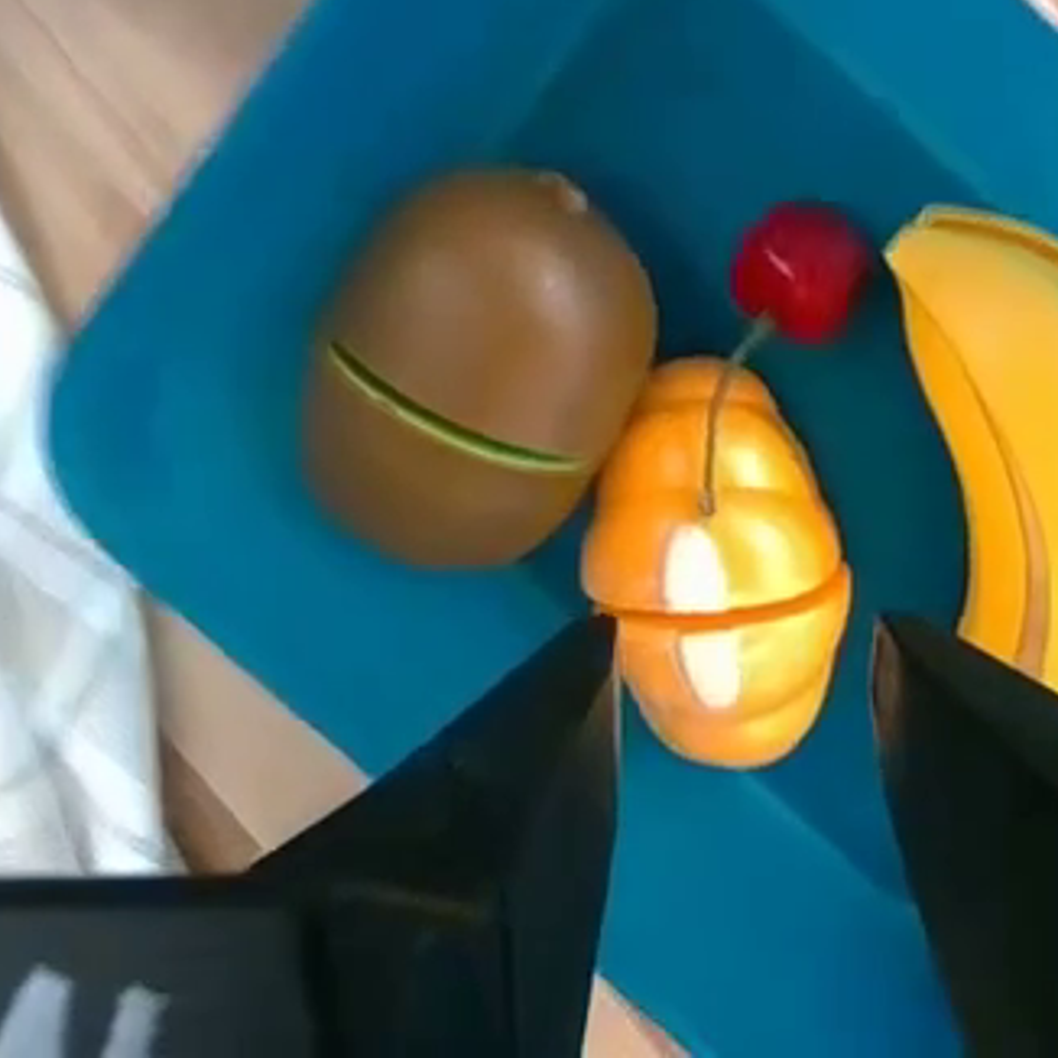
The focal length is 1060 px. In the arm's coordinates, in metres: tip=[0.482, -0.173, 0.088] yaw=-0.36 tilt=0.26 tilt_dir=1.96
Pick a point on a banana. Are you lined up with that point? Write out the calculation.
Banana: at (1040, 365)
Spot straight below the gripper: (794, 527)
Gap right in the image ≈ 0.036 m
Gap up in the image ≈ 0.026 m
Image right, in the arm's axes = (cos(yaw), sin(yaw)) = (cos(-0.36), sin(-0.36)) = (0.936, -0.352)
Image up, in the arm's axes = (-sin(yaw), cos(yaw)) = (0.352, 0.936)
Move = gap right × image right + gap up × image up = 0.036 × (0.936, -0.352) + 0.026 × (0.352, 0.936) = (0.043, 0.012) m
Goal = tip + move = (0.482, -0.173) + (0.043, 0.012) = (0.525, -0.161) m
Length of the move = √(0.043² + 0.012²) = 0.045 m
Lined up (within 0.02 m)? 0.045 ≥ 0.02, so no
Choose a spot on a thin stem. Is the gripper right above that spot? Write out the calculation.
Thin stem: at (764, 326)
Spot straight below the gripper: (794, 527)
Gap right in the image ≈ -0.006 m
Gap up in the image ≈ 0.031 m
Image right, in the arm's axes = (cos(yaw), sin(yaw)) = (cos(-0.36), sin(-0.36)) = (0.936, -0.352)
Image up, in the arm's axes = (-sin(yaw), cos(yaw)) = (0.352, 0.936)
Move = gap right × image right + gap up × image up = -0.006 × (0.936, -0.352) + 0.031 × (0.352, 0.936) = (0.005, 0.031) m
Goal = tip + move = (0.482, -0.173) + (0.005, 0.031) = (0.487, -0.142) m
Length of the move = √(0.005² + 0.031²) = 0.031 m
Lined up (within 0.02 m)? 0.031 ≥ 0.02, so no
